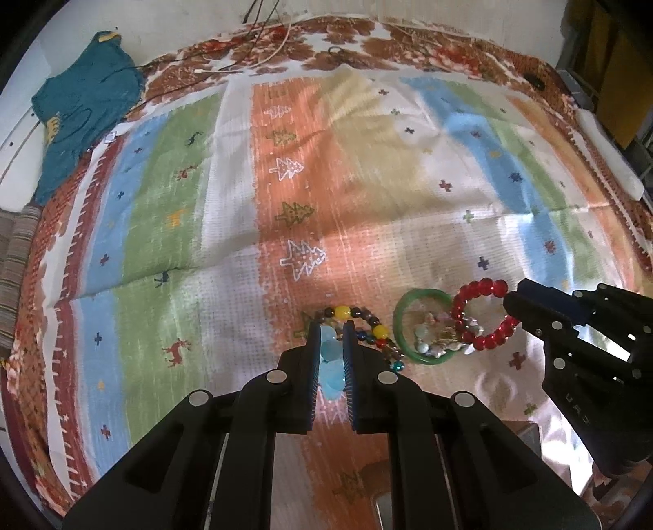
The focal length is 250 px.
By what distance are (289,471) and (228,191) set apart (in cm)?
30.5

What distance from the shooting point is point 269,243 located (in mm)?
235

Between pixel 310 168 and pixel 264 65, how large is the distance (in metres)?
0.40

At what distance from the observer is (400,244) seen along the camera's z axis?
0.814 feet

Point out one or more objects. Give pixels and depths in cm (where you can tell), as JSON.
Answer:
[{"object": "green bangle", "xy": [426, 326]}, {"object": "teal garment", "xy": [77, 118]}, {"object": "striped cloth", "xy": [326, 183], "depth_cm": 28.3}, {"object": "pale blue bead bracelet", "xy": [330, 354]}]

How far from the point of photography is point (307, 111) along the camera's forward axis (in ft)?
1.12

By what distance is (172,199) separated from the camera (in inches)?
10.66

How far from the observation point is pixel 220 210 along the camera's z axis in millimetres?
265

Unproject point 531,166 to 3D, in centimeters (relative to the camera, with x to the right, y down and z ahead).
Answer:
(37.4, -19.2, 32.8)

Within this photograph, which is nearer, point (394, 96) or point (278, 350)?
point (278, 350)

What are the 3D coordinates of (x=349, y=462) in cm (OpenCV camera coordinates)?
(1.6, 16.7, 16.9)

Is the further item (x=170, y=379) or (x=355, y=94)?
(x=355, y=94)

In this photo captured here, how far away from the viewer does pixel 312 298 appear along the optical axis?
23.1 centimetres

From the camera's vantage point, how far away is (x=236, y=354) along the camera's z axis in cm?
20.1

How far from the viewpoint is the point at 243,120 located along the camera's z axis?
33.2 centimetres

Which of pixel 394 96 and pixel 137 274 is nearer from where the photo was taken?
pixel 137 274

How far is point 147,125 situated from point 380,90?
0.48 m

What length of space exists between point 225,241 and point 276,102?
0.27m
